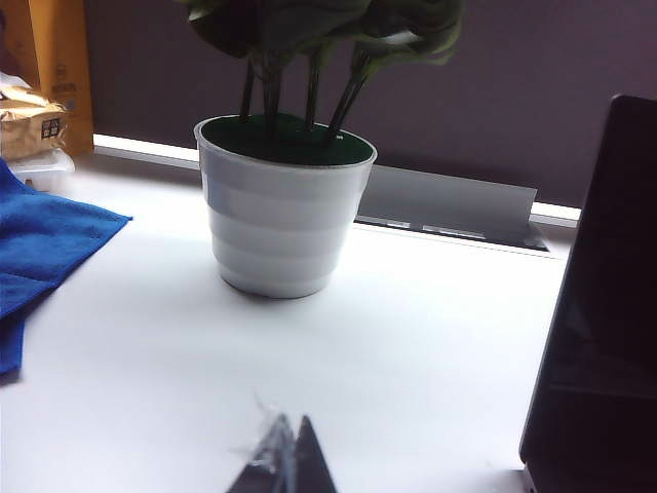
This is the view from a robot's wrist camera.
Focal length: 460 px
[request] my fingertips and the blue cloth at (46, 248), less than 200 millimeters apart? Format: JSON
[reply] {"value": false}
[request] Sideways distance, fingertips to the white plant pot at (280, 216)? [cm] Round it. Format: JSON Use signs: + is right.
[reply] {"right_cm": -4}
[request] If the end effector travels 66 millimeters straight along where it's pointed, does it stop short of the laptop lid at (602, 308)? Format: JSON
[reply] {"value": true}
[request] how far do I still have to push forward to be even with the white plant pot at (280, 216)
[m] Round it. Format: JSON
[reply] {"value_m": 0.27}
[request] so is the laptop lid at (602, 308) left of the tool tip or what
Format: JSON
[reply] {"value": false}
